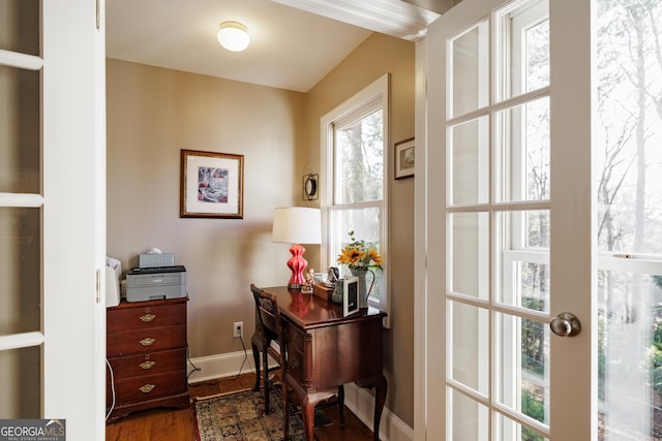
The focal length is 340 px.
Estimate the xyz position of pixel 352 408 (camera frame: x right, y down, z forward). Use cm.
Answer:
(15, 131, 238)

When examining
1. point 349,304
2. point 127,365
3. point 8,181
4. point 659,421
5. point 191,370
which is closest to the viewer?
point 8,181

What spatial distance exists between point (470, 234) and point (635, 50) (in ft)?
2.61

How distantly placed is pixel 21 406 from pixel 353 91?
2396 millimetres

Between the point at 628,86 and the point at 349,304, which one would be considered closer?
the point at 628,86

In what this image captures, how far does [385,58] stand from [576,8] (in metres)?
1.28

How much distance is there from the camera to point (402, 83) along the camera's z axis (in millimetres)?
1984

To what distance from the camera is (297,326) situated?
1.83 meters

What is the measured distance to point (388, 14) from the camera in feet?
4.85

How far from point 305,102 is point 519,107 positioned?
95.5 inches

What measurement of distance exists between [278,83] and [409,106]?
63.9 inches

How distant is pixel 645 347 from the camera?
3.60 ft

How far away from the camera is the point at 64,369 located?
2.90ft

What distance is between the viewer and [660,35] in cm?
105

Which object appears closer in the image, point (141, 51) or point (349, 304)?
point (349, 304)

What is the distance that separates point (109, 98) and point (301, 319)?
2.30 meters

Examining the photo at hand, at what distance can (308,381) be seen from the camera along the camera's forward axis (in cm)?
174

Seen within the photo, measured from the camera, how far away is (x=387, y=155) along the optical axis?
6.88 ft

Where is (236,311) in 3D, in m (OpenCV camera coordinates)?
(-0.85, 0.81, 3.05)

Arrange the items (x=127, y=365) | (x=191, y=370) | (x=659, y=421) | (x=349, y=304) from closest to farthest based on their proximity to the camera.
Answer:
(x=659, y=421), (x=349, y=304), (x=127, y=365), (x=191, y=370)

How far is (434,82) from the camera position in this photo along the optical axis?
1.49 meters

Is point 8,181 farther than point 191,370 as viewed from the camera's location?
No

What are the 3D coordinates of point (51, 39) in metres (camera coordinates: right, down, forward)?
(-0.72, -0.47, 0.88)
